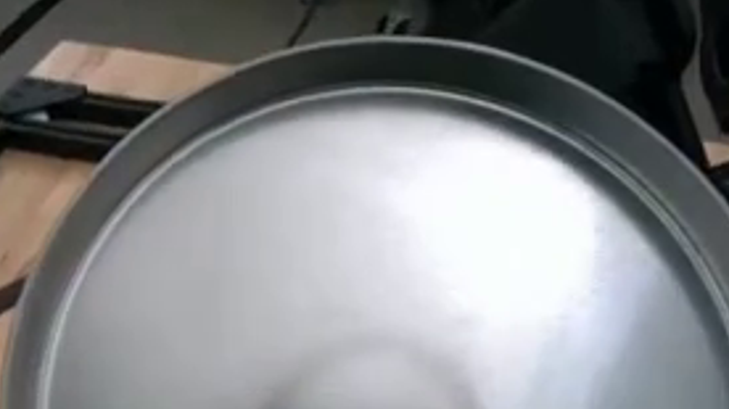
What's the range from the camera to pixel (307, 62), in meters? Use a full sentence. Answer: Along the camera's viewing axis, pixel (307, 62) is 0.088 meters out.
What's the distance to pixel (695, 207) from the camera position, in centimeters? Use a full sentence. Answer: Pixel (695, 207) appears at a camera distance of 8.4 centimeters.
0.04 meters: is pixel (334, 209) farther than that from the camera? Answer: yes
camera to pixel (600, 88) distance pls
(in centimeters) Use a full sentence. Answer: Seen from the camera, pixel (600, 88) lies at a depth of 13.3 centimeters.
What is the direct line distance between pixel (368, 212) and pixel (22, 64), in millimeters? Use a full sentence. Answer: The estimated distance from pixel (22, 64) to pixel (368, 212) is 2739 millimeters.
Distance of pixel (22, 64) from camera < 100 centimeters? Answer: no
